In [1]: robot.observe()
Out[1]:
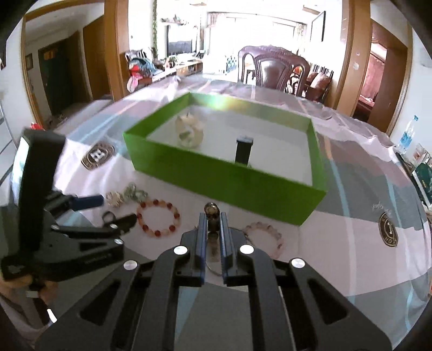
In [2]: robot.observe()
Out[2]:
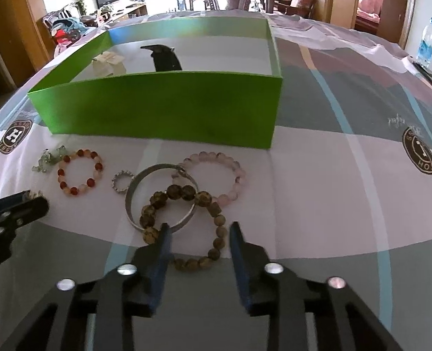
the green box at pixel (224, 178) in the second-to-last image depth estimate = 18.9 cm
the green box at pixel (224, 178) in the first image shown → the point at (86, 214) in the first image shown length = 21.1 cm
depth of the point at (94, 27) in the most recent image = 222.0 cm
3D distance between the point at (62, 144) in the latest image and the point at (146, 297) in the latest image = 22.9 cm
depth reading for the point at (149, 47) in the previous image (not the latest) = 262.4 cm
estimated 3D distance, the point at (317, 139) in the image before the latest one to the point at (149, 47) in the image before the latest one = 397.6 cm
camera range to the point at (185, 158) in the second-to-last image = 19.1 cm
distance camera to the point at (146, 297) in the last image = 6.3 cm
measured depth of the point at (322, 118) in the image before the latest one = 47.7 cm
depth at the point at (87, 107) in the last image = 17.4 cm
